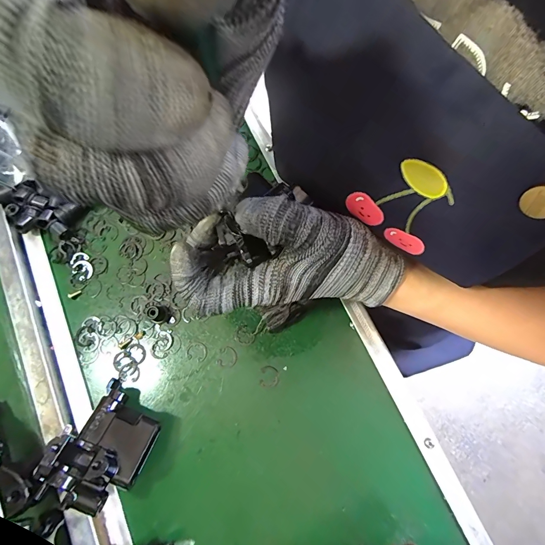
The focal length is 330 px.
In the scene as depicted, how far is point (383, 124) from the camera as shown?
0.538 feet

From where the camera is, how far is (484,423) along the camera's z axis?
94.4 cm

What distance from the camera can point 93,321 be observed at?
0.310 meters

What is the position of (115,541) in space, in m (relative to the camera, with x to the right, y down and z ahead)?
(-0.121, 0.208, 0.255)

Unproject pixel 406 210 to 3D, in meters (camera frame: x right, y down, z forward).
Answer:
(0.074, -0.034, 0.182)

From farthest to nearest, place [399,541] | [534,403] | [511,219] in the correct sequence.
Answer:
[534,403] → [399,541] → [511,219]

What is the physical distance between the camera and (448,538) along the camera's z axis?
0.257 m

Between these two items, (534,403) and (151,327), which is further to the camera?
(534,403)

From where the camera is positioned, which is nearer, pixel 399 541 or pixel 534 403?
pixel 399 541

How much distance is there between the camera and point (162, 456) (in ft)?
0.912

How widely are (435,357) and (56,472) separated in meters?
0.462

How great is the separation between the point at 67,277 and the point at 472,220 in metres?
0.339

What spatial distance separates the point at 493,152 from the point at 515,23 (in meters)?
0.047

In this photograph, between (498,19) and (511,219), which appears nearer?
(498,19)

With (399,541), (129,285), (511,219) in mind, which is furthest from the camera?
(129,285)

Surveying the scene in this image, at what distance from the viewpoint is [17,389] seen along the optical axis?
0.954 feet

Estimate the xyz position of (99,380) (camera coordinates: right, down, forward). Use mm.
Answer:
(-154, 96, 293)

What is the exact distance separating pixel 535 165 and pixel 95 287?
34.2 cm

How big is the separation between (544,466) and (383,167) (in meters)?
1.152

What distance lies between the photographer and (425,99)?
15.0cm

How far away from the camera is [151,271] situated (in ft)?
1.068

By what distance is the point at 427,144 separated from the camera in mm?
160

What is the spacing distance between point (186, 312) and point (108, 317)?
0.239 ft
